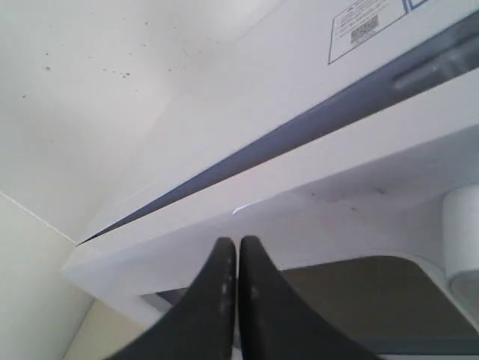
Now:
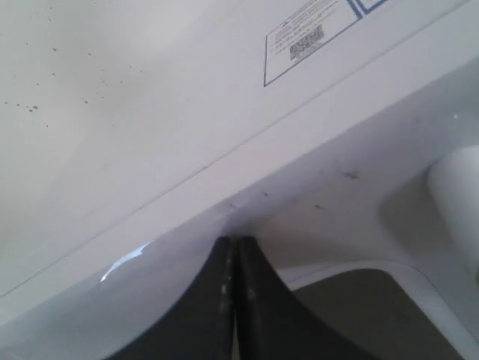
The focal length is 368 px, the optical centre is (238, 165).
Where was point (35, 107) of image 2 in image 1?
[128, 74]
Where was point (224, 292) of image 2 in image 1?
on the gripper
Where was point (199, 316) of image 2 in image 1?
on the gripper
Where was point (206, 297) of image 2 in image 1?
on the gripper
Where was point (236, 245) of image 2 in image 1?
on the gripper
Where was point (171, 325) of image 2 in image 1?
on the gripper
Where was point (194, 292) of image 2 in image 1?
on the gripper
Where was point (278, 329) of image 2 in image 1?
on the gripper
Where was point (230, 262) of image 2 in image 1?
on the gripper
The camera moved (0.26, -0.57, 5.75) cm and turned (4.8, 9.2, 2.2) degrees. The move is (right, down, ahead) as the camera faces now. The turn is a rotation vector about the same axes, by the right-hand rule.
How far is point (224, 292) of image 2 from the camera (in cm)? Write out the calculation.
Match in image 1: it moves with the camera, so can't triangulate
Estimated depth ≈ 8.3 cm
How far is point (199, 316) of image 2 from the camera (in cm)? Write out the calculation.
Match in image 1: it moves with the camera, so can't triangulate
Estimated depth ≈ 7.3 cm
